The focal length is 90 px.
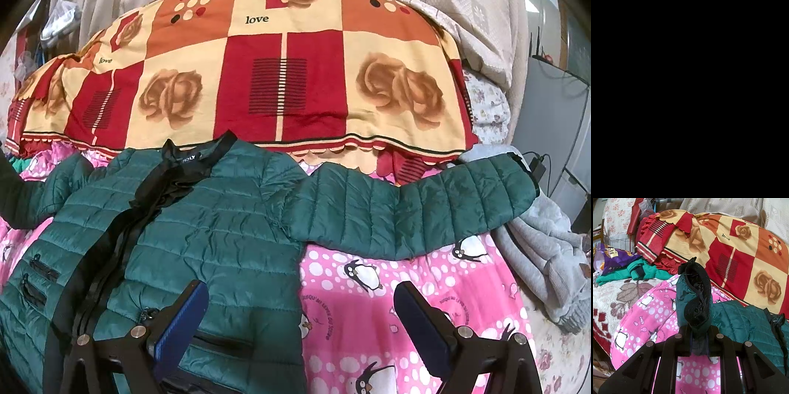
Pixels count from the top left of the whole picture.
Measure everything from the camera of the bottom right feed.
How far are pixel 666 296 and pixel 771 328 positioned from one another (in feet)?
1.600

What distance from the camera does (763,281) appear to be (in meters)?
0.394

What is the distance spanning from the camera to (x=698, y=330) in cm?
8.4

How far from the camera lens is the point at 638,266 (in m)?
0.299

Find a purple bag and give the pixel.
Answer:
(613, 256)

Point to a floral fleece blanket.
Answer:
(609, 297)

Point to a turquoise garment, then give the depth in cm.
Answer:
(636, 272), 28.6 cm

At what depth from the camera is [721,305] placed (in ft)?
1.002

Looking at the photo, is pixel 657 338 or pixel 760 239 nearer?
pixel 657 338

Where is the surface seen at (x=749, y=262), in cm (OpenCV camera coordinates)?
(32.2, -18.8, 41.9)

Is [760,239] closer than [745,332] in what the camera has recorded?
No

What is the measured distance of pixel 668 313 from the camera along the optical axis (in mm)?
308

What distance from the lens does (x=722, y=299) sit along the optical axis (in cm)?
45.8

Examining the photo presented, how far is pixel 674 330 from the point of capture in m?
0.274

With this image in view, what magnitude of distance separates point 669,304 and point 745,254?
0.473 metres

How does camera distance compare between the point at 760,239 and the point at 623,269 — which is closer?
the point at 623,269

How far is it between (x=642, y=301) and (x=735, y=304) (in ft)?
1.015

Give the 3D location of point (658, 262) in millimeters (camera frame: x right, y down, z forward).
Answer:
(-131, -134, 338)

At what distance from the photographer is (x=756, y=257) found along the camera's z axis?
0.400 m

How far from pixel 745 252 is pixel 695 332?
20.86 inches
